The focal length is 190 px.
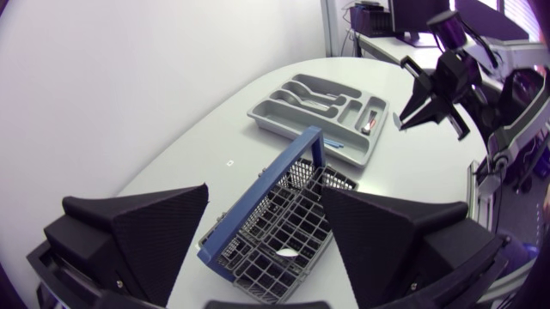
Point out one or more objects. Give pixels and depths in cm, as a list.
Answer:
- tray (275, 112): 60.4 cm
- white spoon (288, 252): 21.6 cm
- table (198, 147): 59.0 cm
- basket (300, 206): 26.2 cm

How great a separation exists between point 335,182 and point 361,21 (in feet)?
4.218

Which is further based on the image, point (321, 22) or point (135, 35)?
point (321, 22)

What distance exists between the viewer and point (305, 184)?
28.7cm

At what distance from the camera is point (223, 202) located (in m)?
0.431

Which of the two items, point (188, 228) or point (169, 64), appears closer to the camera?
point (188, 228)

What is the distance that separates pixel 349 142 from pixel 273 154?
0.201m

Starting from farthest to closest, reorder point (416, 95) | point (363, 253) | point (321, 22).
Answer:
point (321, 22), point (416, 95), point (363, 253)

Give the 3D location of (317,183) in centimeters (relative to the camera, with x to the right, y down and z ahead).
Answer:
(7.6, 6.5, 28.1)

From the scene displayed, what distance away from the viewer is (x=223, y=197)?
44.0 cm

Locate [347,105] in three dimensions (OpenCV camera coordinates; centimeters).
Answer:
(23.4, -10.1, 52.6)

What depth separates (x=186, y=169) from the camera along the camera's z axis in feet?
1.740

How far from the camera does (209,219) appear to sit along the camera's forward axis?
0.404 m

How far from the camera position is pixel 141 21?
405 millimetres

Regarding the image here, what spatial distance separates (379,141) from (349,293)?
1.254 ft

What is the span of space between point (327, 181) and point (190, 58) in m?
0.583

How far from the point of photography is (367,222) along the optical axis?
2.46 inches

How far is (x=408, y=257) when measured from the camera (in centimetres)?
3.8
